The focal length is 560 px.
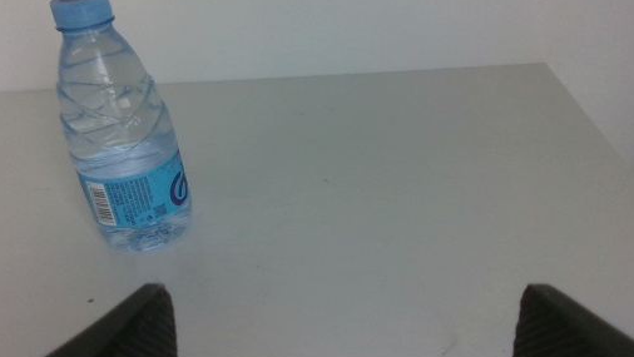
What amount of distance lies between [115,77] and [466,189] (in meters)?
0.257

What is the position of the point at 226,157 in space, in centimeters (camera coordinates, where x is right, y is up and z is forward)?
(-8.0, 1.9, 49.8)

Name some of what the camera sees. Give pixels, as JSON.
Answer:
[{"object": "water bottle", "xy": [124, 133]}]

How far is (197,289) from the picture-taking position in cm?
34.7

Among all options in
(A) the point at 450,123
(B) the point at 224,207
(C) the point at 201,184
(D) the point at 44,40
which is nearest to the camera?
(B) the point at 224,207

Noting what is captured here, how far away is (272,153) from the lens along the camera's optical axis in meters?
0.496

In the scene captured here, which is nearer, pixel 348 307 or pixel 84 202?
pixel 348 307

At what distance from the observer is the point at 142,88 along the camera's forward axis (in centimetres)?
34.2

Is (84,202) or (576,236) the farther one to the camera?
(84,202)

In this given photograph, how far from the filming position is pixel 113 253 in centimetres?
38.5

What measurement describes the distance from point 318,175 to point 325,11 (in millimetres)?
218

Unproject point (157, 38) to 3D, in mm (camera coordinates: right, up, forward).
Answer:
(-171, 150, 602)

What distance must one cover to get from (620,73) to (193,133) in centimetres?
47.5

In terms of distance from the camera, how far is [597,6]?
59.8 cm

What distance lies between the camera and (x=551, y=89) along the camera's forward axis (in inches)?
22.81

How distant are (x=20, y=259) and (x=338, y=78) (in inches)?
15.14

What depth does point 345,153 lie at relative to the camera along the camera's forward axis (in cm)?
48.7

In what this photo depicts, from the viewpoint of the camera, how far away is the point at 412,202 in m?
0.416
